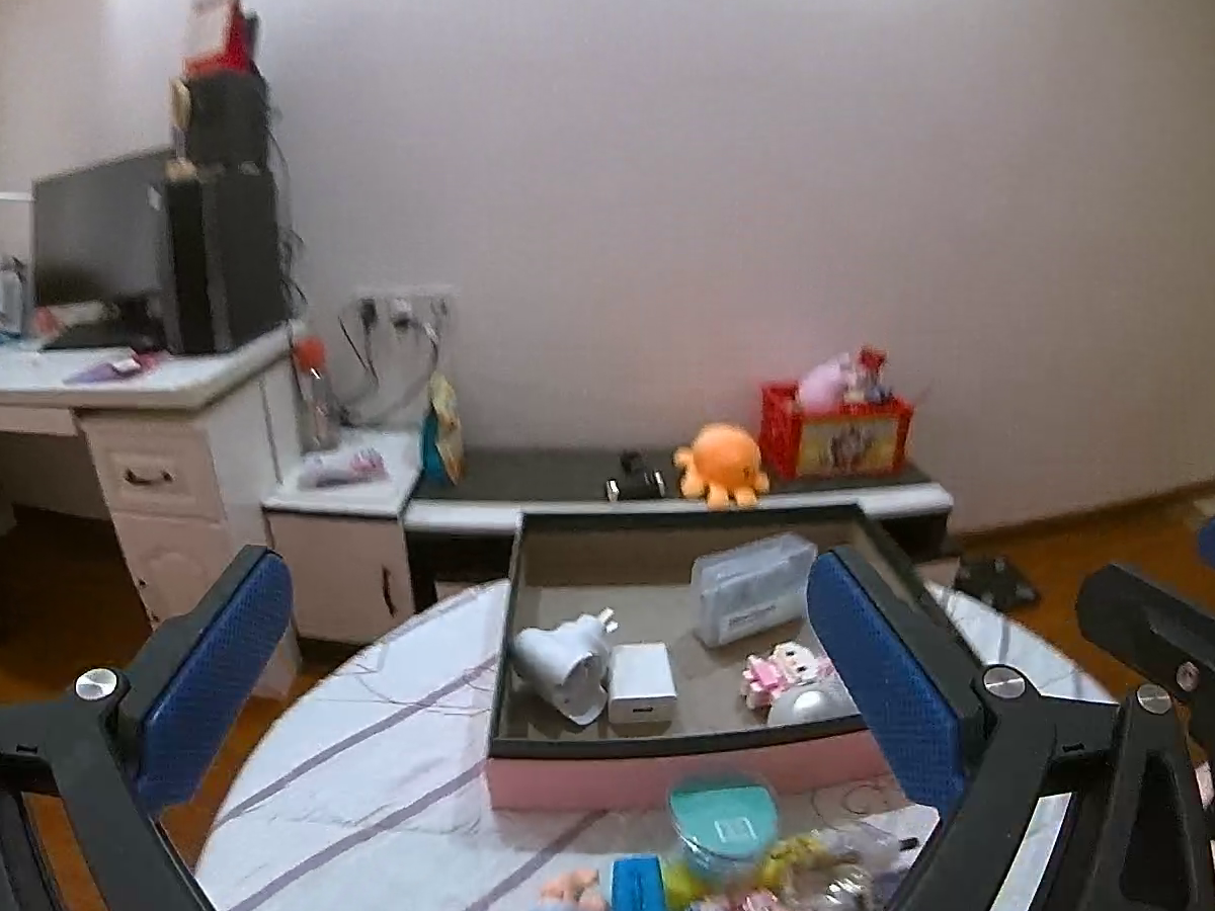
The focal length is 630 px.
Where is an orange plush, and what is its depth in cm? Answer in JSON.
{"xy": [719, 464], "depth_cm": 120.6}
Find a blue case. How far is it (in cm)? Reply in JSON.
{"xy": [635, 884], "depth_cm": 20.0}
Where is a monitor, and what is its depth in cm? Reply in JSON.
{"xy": [94, 222], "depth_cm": 123.3}
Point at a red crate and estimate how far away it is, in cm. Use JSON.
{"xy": [854, 436], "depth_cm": 126.5}
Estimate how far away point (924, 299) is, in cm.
139.8
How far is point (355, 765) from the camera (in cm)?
28.9
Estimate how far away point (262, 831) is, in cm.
23.3
